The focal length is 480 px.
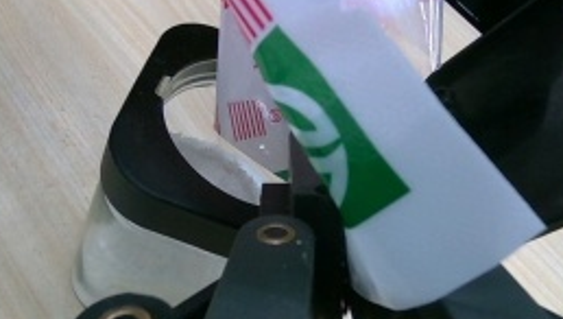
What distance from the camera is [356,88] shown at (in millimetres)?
69

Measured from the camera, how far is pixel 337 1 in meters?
0.070

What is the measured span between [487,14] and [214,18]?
1.744 metres

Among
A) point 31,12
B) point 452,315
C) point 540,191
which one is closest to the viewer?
point 452,315

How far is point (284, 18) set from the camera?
0.235ft

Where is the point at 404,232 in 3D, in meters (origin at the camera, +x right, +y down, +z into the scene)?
(0.018, 0.010, 0.068)

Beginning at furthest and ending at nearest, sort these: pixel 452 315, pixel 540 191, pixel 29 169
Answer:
pixel 29 169, pixel 540 191, pixel 452 315

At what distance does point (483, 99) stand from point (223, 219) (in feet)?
0.276

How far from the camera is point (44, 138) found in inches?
7.84

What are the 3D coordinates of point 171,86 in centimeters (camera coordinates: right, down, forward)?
(-3.2, -2.2, 13.9)

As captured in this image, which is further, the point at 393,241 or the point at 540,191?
the point at 540,191

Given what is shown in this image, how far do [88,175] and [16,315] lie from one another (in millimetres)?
60

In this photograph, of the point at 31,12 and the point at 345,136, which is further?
the point at 31,12

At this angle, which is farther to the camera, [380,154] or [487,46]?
[487,46]

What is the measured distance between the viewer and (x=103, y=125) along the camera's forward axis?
8.51 inches

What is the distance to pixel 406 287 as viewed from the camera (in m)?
0.069

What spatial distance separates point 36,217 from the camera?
179mm

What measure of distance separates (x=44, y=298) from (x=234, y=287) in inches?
5.03

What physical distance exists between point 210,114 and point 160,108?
12.3 centimetres

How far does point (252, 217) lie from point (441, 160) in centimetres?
5.2

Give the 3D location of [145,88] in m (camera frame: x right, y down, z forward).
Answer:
(-0.037, -0.020, 0.130)

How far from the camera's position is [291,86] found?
7.3 cm

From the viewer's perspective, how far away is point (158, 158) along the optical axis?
0.384 ft
